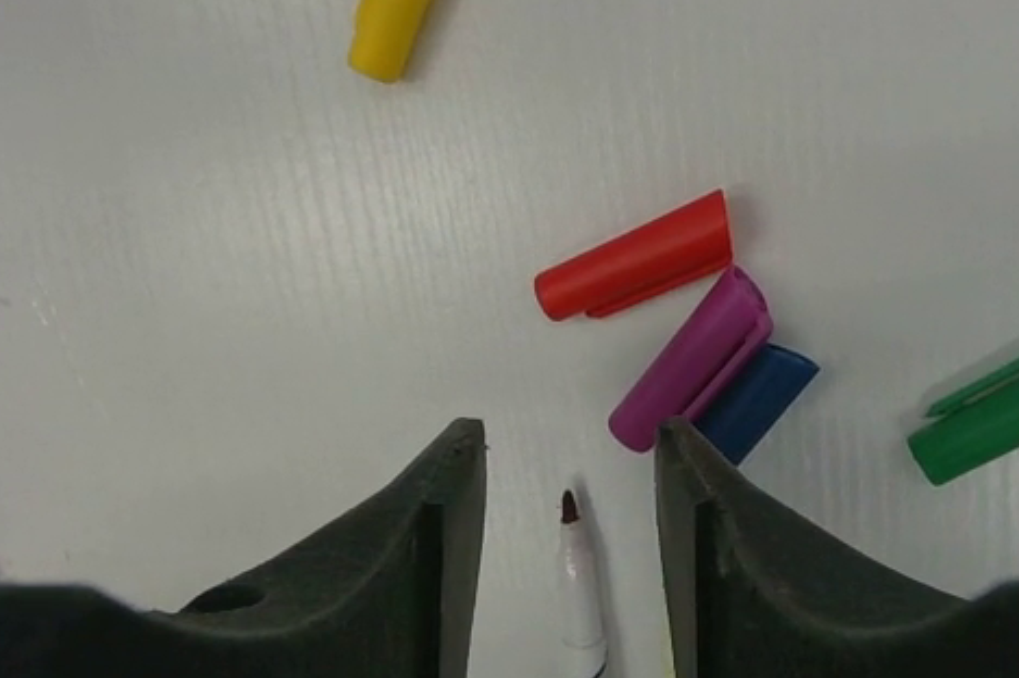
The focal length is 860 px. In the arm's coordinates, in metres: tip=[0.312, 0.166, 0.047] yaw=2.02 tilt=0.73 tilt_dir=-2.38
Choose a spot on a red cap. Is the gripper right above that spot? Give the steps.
Red cap: pixel (674, 248)
Going straight down, the gripper lands at: (612, 388)
Gap right in the image ≈ 0.013 m
Gap up in the image ≈ 0.030 m
Image right, in the arm's axes = (cos(yaw), sin(yaw)) = (cos(2.02), sin(2.02)) = (-0.434, 0.901)
Image up, in the arm's axes = (-sin(yaw), cos(yaw)) = (-0.901, -0.434)
Move = gap right × image right + gap up × image up = 0.013 × (-0.434, 0.901) + 0.030 × (-0.901, -0.434) = (-0.033, -0.001) m
New position = tip + move = (0.312, 0.166) + (-0.033, -0.001) = (0.279, 0.165) m
Distance to move = √((-0.033)² + (-0.001)²) = 0.033 m
Lined up (within 0.02 m)? 0.033 ≥ 0.02, so no
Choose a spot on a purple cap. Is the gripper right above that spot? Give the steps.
Purple cap: pixel (726, 329)
Going straight down, the gripper lands at: (612, 388)
Gap right in the image ≈ 0.024 m
Gap up in the image ≈ 0.015 m
Image right, in the arm's axes = (cos(yaw), sin(yaw)) = (cos(2.02), sin(2.02)) = (-0.434, 0.901)
Image up, in the arm's axes = (-sin(yaw), cos(yaw)) = (-0.901, -0.434)
Move = gap right × image right + gap up × image up = 0.024 × (-0.434, 0.901) + 0.015 × (-0.901, -0.434) = (-0.024, 0.015) m
New position = tip + move = (0.312, 0.166) + (-0.024, 0.015) = (0.288, 0.181) m
Distance to move = √((-0.024)² + 0.015²) = 0.028 m
Lined up (within 0.02 m)? 0.028 ≥ 0.02, so no
